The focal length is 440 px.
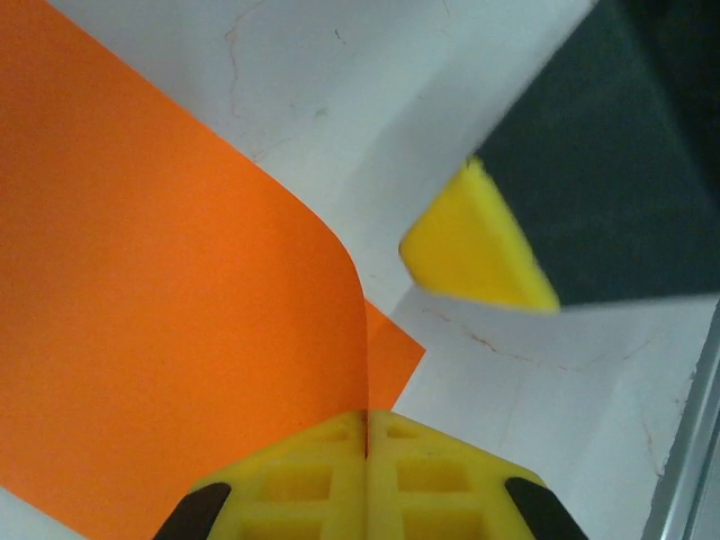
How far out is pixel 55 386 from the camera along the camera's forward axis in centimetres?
11.9

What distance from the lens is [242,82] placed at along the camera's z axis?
0.504 feet

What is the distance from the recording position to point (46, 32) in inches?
5.12

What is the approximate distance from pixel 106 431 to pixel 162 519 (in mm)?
29

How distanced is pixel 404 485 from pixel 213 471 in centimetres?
7.9

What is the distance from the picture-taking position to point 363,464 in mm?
69

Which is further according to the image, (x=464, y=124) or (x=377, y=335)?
(x=464, y=124)

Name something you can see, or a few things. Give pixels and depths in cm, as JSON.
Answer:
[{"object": "sheet", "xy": [170, 316], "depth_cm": 13.2}]

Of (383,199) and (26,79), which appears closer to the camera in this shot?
(26,79)

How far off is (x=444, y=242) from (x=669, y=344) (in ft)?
0.635

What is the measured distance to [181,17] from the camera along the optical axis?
148mm

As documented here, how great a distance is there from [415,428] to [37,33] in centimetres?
15.2

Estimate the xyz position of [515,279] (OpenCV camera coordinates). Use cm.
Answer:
(3.1, 0.2, 8.9)

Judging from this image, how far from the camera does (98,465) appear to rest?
0.391 ft

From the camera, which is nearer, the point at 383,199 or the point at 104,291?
the point at 104,291

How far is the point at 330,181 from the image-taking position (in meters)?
0.161

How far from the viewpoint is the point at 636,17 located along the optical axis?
74mm

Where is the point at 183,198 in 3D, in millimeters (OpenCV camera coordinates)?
(-56, -22, 140)
